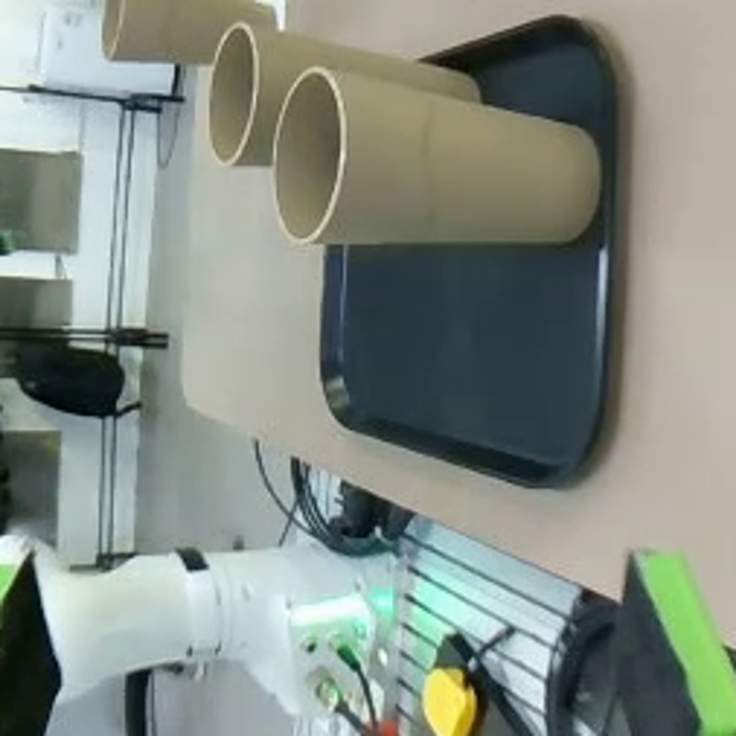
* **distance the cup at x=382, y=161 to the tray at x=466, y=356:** 216 mm
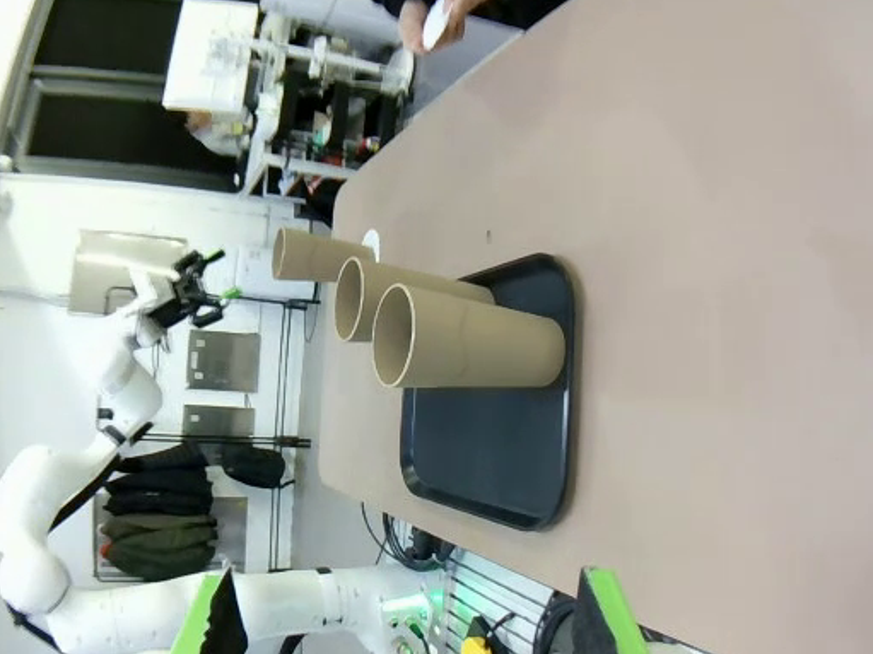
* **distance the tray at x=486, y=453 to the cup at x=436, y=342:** 214 mm
